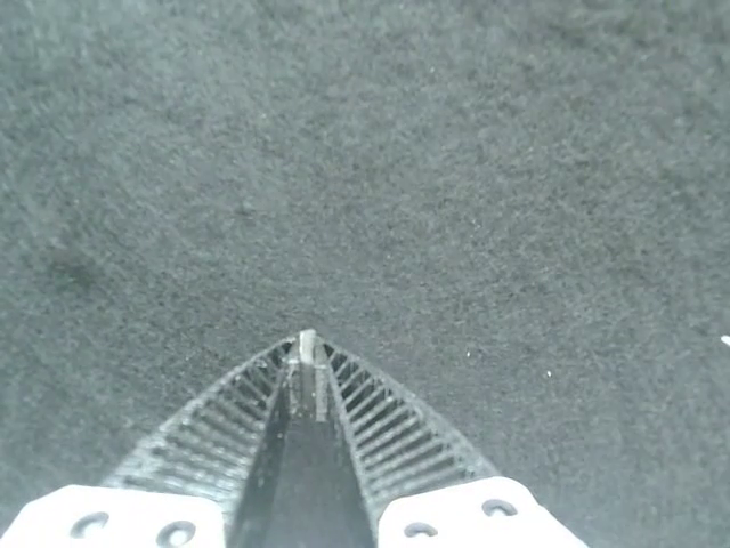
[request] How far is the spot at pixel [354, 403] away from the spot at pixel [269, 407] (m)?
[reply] about 0.016 m
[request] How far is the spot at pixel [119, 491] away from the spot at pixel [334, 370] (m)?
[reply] about 0.048 m
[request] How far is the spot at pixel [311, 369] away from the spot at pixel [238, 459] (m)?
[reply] about 0.032 m
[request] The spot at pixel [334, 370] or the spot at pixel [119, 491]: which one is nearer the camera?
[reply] the spot at pixel [119, 491]
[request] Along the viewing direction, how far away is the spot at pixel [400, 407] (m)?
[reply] about 0.099 m
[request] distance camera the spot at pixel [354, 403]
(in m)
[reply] about 0.102 m
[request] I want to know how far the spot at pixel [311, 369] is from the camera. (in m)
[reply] about 0.117 m
